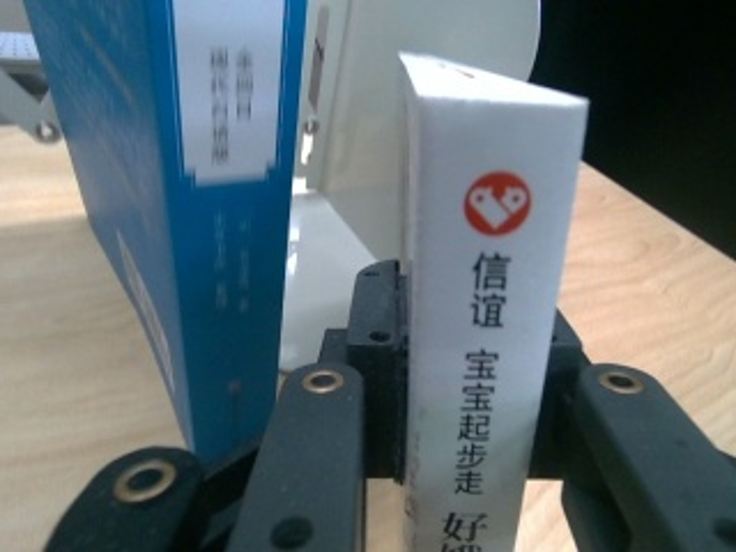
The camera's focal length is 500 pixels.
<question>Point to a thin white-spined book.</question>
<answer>(493, 334)</answer>
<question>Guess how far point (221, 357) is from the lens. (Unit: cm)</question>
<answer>About 14.3 centimeters</answer>
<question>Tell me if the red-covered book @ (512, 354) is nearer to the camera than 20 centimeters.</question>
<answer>Not found</answer>
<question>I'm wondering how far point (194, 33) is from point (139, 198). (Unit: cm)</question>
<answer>About 6.1 centimeters</answer>
